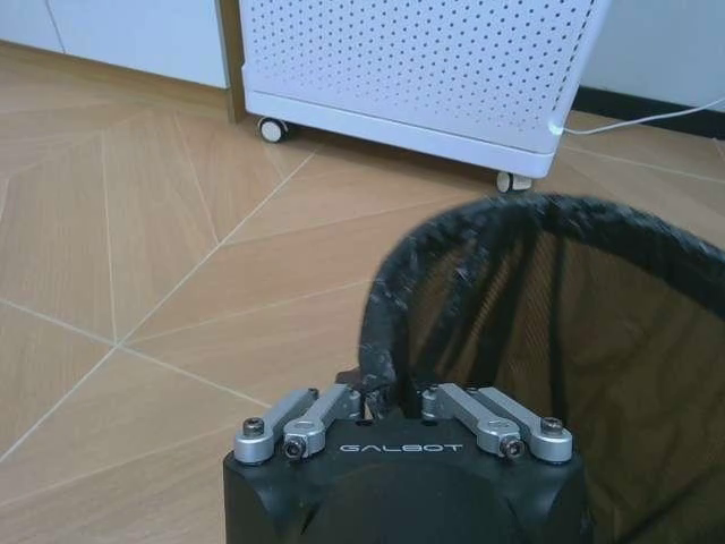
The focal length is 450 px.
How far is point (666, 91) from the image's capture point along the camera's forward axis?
103.2 centimetres

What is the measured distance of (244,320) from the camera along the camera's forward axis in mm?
541

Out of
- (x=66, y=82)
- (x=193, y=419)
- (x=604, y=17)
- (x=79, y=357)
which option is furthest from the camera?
(x=66, y=82)

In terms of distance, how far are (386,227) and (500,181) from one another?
245 mm

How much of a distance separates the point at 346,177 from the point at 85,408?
1.759 feet

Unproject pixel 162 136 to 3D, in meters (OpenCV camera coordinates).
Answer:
(-0.395, -0.281, 0.867)

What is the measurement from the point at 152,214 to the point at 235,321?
0.881 ft

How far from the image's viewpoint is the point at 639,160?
943mm

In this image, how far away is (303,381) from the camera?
0.483 meters

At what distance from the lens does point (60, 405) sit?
1.449ft

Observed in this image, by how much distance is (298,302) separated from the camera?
0.571 metres

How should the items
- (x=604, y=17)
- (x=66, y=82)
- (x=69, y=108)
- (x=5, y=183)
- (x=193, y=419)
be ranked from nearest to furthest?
(x=193, y=419)
(x=604, y=17)
(x=5, y=183)
(x=69, y=108)
(x=66, y=82)

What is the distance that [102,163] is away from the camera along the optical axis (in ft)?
2.556

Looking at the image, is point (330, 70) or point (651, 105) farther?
point (651, 105)

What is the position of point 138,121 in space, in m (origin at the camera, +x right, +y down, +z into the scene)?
(-0.462, -0.323, 0.904)

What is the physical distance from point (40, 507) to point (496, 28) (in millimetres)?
749

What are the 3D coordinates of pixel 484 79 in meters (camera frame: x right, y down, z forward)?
(0.179, -0.300, 0.664)

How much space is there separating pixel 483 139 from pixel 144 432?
62.4 centimetres

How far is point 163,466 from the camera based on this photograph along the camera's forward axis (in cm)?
40.5

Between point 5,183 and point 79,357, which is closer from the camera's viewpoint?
point 79,357

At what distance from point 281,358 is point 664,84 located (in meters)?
1.092

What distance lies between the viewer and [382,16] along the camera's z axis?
65.7 centimetres

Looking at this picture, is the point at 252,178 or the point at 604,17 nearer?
the point at 604,17
